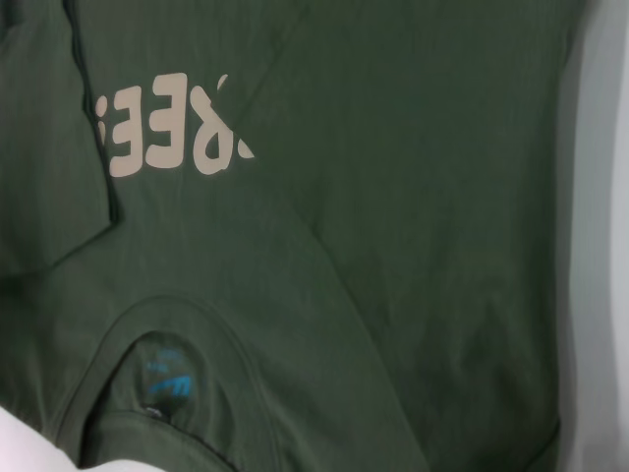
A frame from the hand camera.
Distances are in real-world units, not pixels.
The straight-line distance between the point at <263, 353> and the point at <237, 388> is 2.6cm.
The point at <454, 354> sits 22.1cm from the camera.
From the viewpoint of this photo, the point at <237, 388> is 29.6cm away.
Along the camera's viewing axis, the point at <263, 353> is 28.5cm out.
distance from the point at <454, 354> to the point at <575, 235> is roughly 6.0cm
